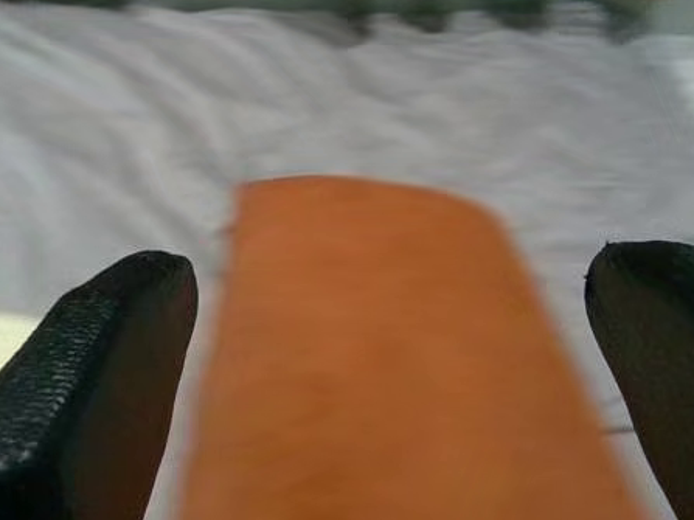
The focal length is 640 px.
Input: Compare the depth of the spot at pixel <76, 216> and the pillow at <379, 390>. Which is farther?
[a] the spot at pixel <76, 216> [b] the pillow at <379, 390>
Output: a
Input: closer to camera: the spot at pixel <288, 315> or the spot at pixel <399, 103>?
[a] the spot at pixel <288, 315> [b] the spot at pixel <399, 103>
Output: a
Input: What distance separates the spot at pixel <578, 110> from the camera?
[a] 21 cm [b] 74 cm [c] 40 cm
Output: b
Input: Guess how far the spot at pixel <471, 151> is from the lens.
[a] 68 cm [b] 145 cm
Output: a
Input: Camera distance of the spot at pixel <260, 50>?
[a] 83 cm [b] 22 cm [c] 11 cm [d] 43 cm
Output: a
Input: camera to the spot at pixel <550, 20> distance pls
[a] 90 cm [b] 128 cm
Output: a
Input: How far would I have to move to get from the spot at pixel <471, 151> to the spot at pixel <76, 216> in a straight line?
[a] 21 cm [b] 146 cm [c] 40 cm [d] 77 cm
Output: c
